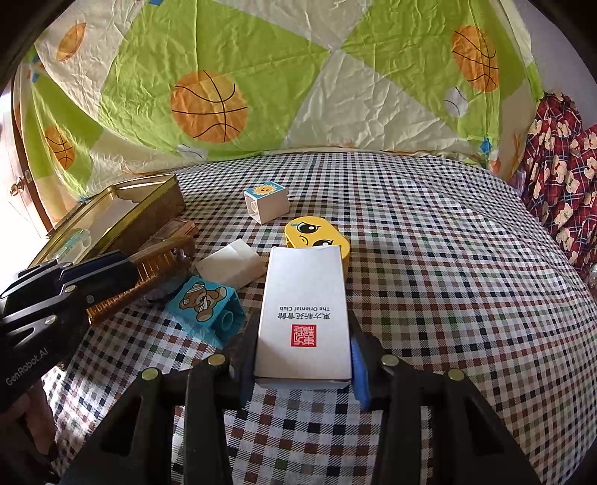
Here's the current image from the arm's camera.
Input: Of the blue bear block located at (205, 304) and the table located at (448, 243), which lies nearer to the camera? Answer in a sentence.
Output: The blue bear block is nearer.
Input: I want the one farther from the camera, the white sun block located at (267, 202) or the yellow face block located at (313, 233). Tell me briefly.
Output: The white sun block.
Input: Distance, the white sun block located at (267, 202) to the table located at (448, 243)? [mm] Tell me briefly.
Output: Straight line: 196 millimetres.
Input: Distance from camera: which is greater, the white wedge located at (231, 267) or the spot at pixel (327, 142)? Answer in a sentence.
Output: The spot at pixel (327, 142) sits farther back.
